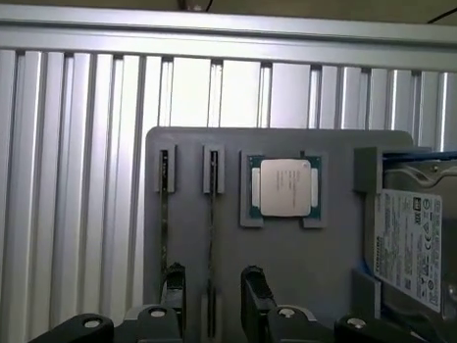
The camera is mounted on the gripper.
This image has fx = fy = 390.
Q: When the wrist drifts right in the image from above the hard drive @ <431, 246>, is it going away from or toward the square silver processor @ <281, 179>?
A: Away from.
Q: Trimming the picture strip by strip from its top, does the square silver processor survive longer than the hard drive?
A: No.
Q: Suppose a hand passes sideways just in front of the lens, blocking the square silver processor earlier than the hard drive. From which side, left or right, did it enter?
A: Left.
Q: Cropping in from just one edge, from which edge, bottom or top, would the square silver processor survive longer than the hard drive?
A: Bottom.
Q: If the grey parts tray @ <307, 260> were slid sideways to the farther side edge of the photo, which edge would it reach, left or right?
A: Left.
